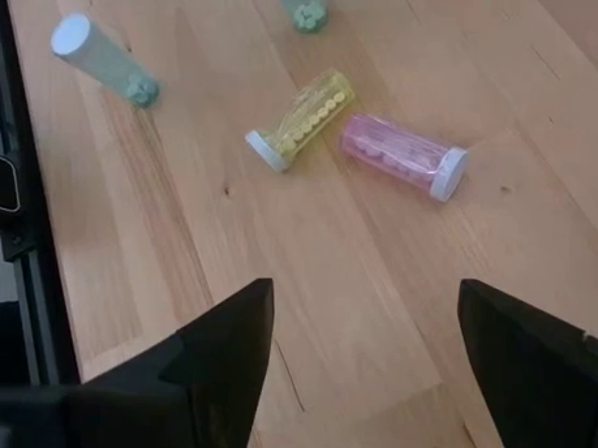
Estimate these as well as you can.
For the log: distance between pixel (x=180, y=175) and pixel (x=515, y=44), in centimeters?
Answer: roughly 20.9 centimeters
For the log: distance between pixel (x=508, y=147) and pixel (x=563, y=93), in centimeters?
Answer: roughly 4.0 centimeters
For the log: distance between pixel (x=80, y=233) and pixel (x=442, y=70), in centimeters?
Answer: roughly 24.6 centimeters
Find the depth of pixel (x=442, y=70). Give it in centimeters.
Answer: roughly 23.0 centimeters
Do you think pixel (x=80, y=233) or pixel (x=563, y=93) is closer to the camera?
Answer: pixel (x=563, y=93)
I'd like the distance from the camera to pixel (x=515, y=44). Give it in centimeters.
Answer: roughly 22.0 centimeters
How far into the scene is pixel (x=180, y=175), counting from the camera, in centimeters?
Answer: roughly 27.0 centimeters
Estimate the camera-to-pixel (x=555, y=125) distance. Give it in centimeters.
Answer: roughly 20.2 centimeters
